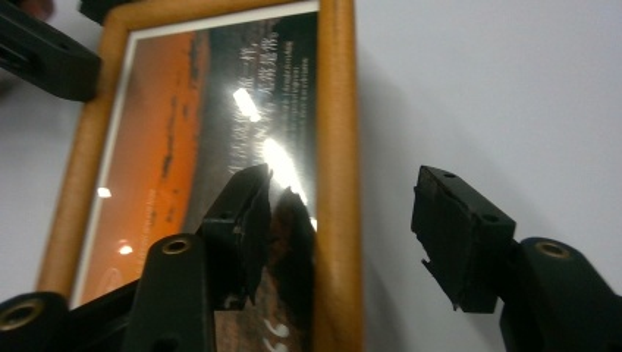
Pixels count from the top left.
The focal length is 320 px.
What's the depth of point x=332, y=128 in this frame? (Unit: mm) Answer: Around 111 millimetres
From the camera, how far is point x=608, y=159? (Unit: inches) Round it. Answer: Around 6 inches
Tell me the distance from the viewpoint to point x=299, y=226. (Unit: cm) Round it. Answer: Around 10 centimetres
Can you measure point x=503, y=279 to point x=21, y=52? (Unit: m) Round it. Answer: Around 0.17 metres
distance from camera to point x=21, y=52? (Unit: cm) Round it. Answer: Around 11 centimetres
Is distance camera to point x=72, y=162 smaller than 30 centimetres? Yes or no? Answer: Yes
